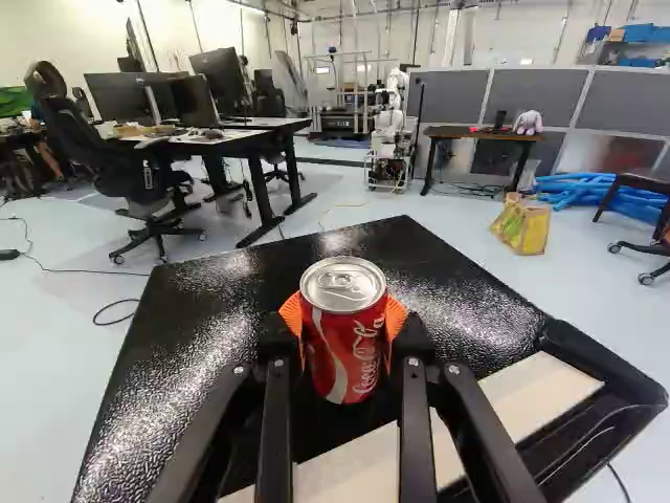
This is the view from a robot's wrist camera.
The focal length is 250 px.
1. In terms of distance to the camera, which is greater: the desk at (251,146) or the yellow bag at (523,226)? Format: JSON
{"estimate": "yellow bag"}
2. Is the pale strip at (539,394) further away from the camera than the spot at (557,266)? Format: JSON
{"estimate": false}
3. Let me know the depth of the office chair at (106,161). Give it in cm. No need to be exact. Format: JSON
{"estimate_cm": 144}
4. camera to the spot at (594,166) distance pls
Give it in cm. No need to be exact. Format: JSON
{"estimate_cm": 261}
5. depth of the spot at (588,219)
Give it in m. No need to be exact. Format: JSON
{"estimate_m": 2.28}
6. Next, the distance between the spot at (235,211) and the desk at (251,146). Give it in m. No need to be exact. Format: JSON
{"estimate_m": 1.22}
